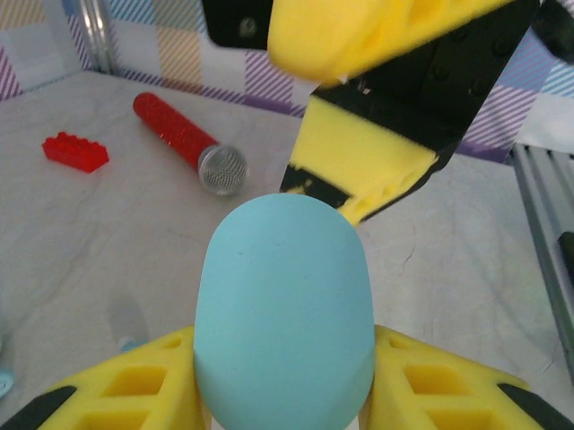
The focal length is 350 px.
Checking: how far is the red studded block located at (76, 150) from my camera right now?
15.1 in
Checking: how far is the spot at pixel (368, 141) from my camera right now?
5.3 in
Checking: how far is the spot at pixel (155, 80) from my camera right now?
26.9 in
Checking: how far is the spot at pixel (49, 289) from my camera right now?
10.5 in
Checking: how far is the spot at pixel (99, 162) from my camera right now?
15.5 in
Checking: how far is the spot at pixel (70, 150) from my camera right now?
15.1 in
